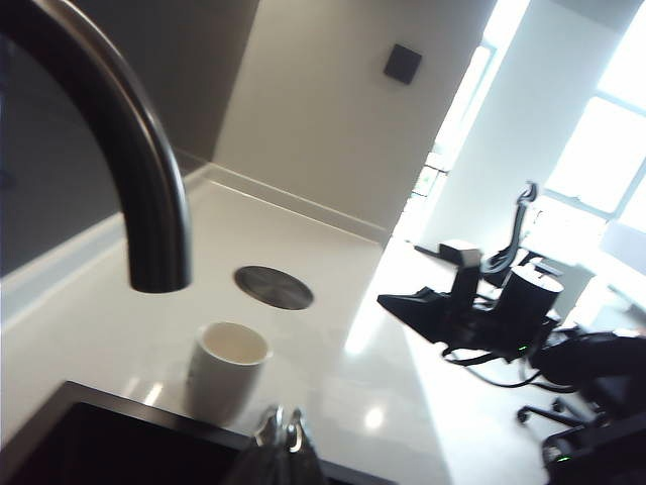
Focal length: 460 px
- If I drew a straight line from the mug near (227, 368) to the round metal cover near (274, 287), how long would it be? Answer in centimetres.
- About 39.8 centimetres.
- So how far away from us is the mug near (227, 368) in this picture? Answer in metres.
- About 0.496 metres.
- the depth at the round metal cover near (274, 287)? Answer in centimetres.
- About 89.1 centimetres.
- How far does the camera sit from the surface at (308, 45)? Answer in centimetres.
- About 124.1 centimetres.
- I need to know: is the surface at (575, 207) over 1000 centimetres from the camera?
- Nope.
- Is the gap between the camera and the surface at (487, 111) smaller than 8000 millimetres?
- Yep.
